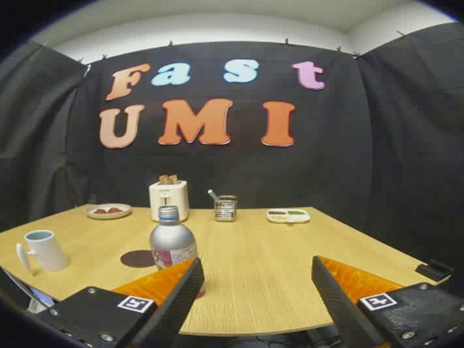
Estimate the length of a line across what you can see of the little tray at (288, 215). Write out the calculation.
Real size ≈ 16.7 cm
Edges: (266, 216), (310, 216)
Size in the image = 310 - 266 = 44 px
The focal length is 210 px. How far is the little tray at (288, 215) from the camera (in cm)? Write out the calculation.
Distance from the camera = focal length · real size / size in the image = 210 · 16.7 / 44 = 79.7 cm
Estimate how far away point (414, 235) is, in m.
0.665
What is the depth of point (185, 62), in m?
0.902
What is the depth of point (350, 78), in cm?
88.7
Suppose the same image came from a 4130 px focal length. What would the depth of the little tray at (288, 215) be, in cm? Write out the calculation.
Distance from the camera = focal length · real size / size in the image = 4130 · 16.7 / 44 = 1567.5 cm
